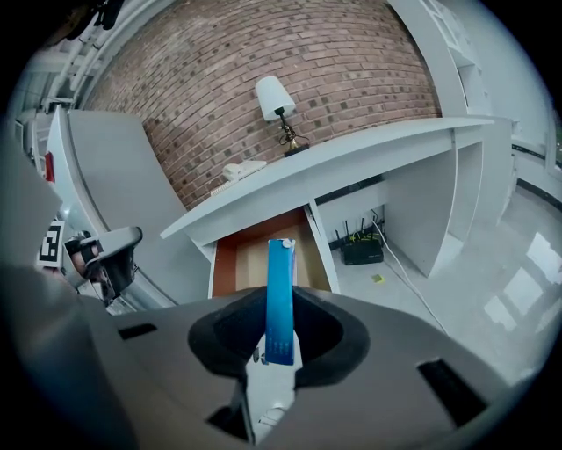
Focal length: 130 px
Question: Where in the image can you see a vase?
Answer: no vase in view

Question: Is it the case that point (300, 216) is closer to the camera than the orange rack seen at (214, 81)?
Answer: not in frame

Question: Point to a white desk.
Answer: (351, 162)

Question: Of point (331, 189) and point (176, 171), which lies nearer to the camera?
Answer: point (331, 189)

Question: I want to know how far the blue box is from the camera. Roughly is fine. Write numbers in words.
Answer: ten centimetres

